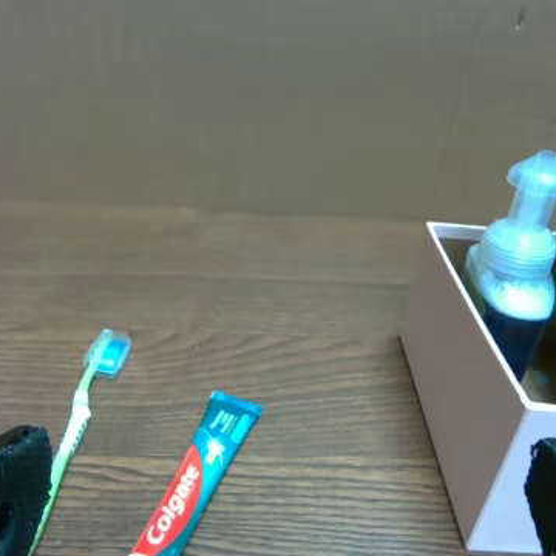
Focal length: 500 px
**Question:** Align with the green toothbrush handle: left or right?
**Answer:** Left

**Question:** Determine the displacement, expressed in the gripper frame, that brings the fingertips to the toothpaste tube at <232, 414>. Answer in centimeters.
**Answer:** 3cm left, then 14cm down, then 17cm forward

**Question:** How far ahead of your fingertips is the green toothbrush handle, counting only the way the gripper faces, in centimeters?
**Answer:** Roughly 17cm

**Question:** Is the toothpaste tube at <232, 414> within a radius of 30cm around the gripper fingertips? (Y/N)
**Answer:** Y

